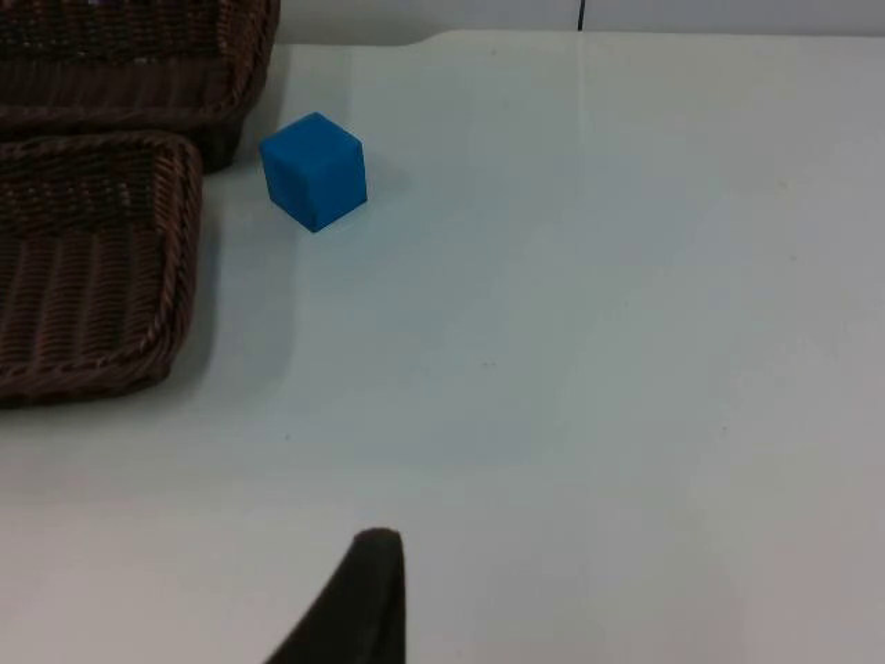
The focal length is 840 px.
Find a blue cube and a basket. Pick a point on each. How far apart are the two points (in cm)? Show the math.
Blue cube: pixel (314, 166), depth ~ 53.5 cm
Basket: pixel (100, 210), depth ~ 54.7 cm
Difference across the image ~ 14.2 cm
Depth difference = 54.7 - 53.5 = 1.2 cm
Distance = sqrt(difference across the image**2 + depth difference**2) = sqrt(14.2**2 + 1.2**2) = 14.3 cm
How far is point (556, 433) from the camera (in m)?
0.463
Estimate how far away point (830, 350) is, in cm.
49.9
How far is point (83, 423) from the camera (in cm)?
47.1
